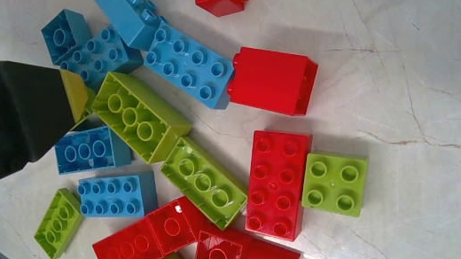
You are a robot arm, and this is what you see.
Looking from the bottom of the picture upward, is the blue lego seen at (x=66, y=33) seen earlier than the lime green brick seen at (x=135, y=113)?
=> No.
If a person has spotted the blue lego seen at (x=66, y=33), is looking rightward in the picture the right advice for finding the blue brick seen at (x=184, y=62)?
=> Yes.
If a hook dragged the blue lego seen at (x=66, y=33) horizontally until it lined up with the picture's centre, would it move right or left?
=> Right.
